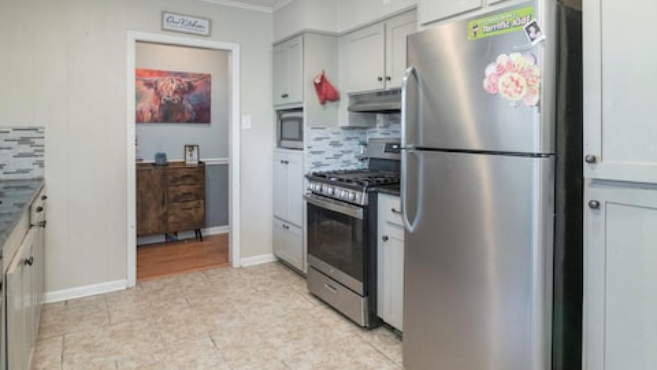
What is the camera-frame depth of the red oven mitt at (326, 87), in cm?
356.6
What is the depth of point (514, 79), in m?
1.56
